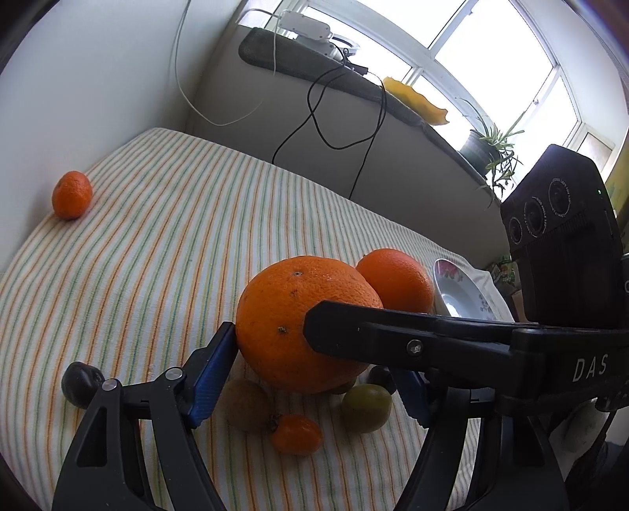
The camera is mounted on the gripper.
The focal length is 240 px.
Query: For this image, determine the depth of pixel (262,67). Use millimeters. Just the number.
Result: 348
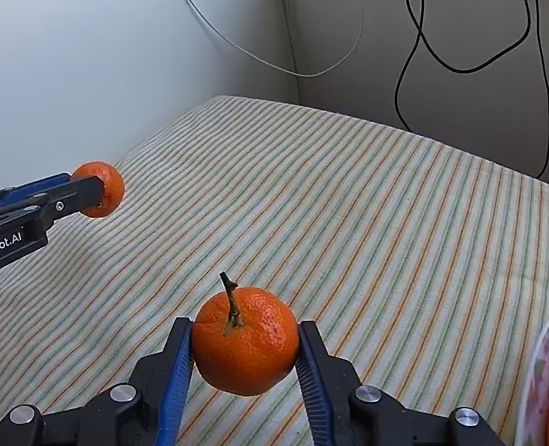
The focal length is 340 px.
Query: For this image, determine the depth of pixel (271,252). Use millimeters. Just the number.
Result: 211
